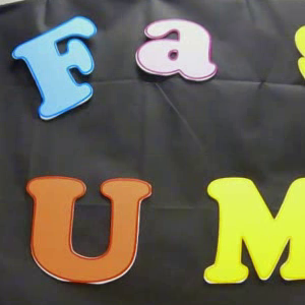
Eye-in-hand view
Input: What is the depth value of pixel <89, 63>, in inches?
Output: roughly 35.6 in
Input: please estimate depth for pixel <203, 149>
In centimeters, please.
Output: roughly 83.8 cm
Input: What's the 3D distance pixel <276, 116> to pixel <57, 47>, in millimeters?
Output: roughly 682 mm
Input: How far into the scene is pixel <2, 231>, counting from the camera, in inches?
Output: roughly 29.4 in
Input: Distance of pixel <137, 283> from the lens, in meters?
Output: roughly 0.731 m
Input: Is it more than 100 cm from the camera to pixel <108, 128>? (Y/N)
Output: N
